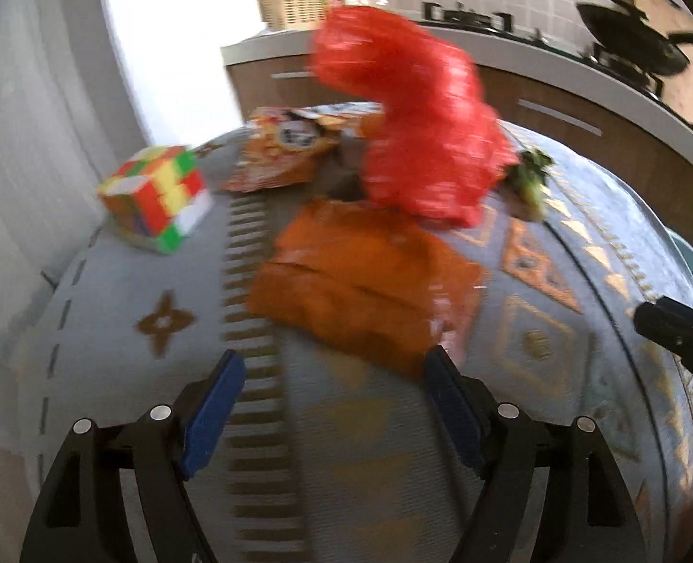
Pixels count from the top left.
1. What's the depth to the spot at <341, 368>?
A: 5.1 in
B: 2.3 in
A
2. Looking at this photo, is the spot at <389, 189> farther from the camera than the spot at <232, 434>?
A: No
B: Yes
B
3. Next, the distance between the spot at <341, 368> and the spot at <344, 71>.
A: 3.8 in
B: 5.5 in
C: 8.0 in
B
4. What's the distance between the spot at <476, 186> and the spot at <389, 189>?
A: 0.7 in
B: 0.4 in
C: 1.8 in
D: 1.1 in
C
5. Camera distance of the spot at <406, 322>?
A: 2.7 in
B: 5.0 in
B
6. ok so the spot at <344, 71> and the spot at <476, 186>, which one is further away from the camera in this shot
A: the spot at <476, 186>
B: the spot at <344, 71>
A
